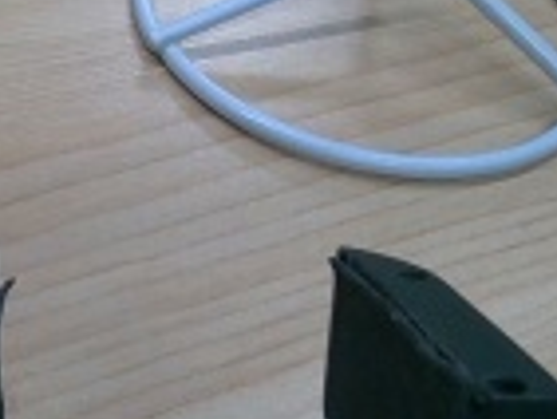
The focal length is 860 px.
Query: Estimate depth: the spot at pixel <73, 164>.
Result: About 20.9 centimetres from the camera.
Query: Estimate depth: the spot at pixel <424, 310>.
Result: About 9.2 centimetres from the camera.
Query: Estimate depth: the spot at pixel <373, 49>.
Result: About 26.3 centimetres from the camera.
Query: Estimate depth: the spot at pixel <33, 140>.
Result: About 21.1 centimetres from the camera.
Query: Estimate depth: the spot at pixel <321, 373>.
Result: About 18.5 centimetres from the camera.
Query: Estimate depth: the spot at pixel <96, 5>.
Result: About 25.2 centimetres from the camera.
